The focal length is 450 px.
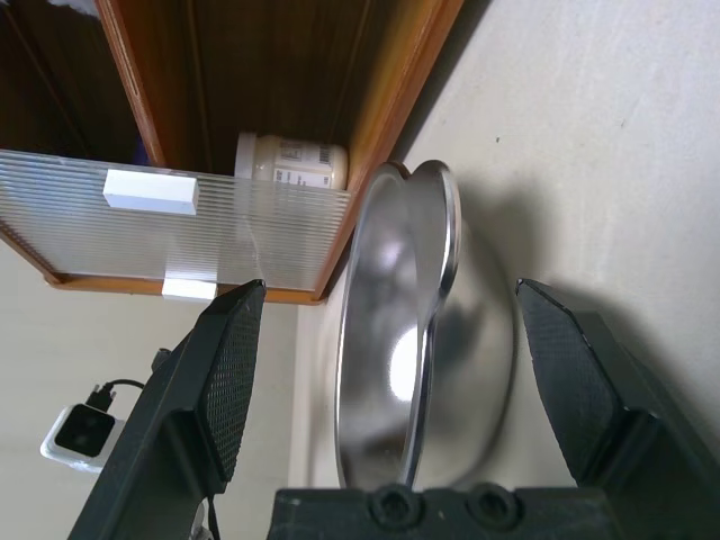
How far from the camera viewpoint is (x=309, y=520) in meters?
0.061

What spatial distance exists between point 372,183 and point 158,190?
0.180m

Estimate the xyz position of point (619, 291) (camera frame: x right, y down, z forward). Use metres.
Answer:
(0.062, 0.005, 0.103)

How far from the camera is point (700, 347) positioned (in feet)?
0.280

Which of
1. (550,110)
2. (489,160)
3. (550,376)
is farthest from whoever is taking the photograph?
(489,160)

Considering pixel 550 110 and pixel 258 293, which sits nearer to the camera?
pixel 258 293

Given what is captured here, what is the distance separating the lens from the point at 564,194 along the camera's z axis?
0.406ft

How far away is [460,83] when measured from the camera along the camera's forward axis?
19.8 centimetres

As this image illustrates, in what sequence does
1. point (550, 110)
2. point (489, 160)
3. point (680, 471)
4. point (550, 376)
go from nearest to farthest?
1. point (680, 471)
2. point (550, 376)
3. point (550, 110)
4. point (489, 160)

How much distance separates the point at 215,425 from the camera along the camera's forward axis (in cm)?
7.2

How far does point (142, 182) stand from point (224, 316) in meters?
0.259

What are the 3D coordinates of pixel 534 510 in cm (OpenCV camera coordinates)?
(2.5, 3.3, 6.0)

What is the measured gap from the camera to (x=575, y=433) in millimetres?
81

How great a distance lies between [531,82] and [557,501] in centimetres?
12.8

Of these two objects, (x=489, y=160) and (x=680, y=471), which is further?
(x=489, y=160)

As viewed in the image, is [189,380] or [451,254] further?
[451,254]

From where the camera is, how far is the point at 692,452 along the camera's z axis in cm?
6.2

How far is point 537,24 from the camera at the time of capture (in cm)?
14.3

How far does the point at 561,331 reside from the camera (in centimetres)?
8.6

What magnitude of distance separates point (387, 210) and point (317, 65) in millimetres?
260

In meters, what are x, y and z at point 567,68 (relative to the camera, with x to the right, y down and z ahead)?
(0.062, -0.058, 0.126)

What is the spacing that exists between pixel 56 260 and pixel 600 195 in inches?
20.11
